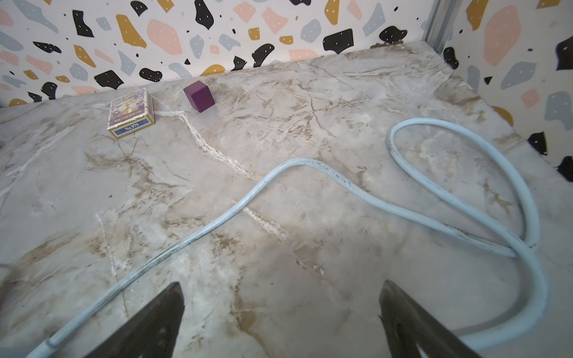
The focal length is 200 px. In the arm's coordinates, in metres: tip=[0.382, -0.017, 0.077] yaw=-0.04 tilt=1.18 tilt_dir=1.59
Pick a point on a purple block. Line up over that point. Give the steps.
Purple block: at (198, 92)
Spot straight below the gripper: (295, 315)
Error right in the picture ≈ -0.132 m
Error up in the picture ≈ 0.257 m
Picture right, in the arm's axes = (cos(yaw), sin(yaw)) = (cos(-0.04), sin(-0.04)) = (0.999, -0.040)
Picture up, in the arm's axes = (-sin(yaw), cos(yaw)) = (0.040, 0.999)
Move = error right · picture right + error up · picture up = -0.132 · (0.999, -0.040) + 0.257 · (0.040, 0.999) = (-0.122, 0.262) m
Target = tip + move = (0.382, -0.017) + (-0.122, 0.262) = (0.260, 0.245) m
Distance to move = √((-0.122)² + 0.262²) = 0.289 m
Lined up already (within 0.02 m)? 0.289 ≥ 0.02, so no
